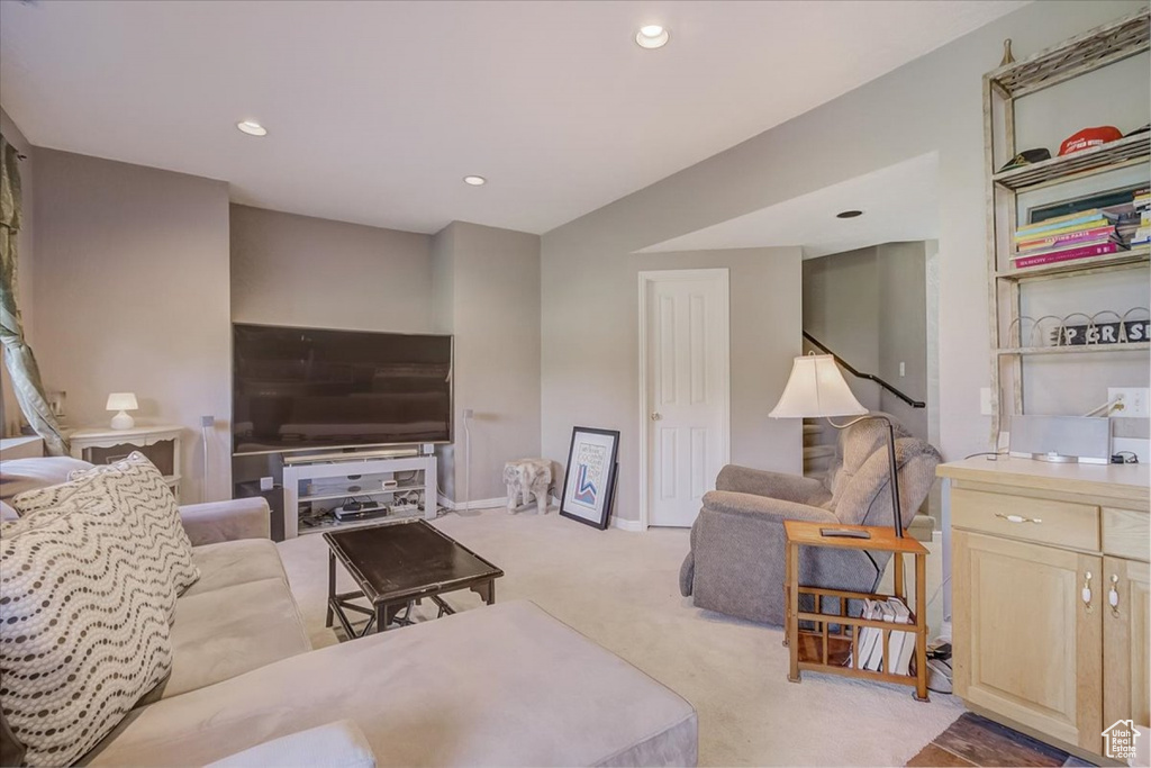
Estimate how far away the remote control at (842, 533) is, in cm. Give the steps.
Edge pixels: (819, 532), (870, 535)
Real span across the line of sight ≈ 19.9 cm
Span in the image = √((870 − 819)² + (535 − 532)²) = 51 px
Focal length ≈ 510 px
Distance from the camera = focal length × real span / span in the image = 510 × 19.9 / 51 = 199.0 cm
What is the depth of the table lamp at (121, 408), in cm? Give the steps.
Edge pixels: (122, 392), (122, 430)
Real span across the line of sight ≈ 23.4 cm
Span in the image = 430 − 392 = 38 px
Distance from the camera = focal length × real span / span in the image = 510 × 23.4 / 38 = 314.1 cm
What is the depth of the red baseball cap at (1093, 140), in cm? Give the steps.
Edge pixels: (1058, 151), (1122, 133)
Real span across the line of sight ≈ 22.8 cm
Span in the image = √((1122 − 1058)² + (151 − 133)²) = 66 px
Distance from the camera = focal length × real span / span in the image = 510 × 22.8 / 66 = 176.2 cm
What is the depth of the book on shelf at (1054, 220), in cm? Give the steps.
Edge pixels: (1016, 229), (1103, 213)
Real span across the line of sight ≈ 30.7 cm
Span in the image = √((1103 − 1016)² + (229 − 213)²) = 88 px
Distance from the camera = focal length × real span / span in the image = 510 × 30.7 / 88 = 177.9 cm
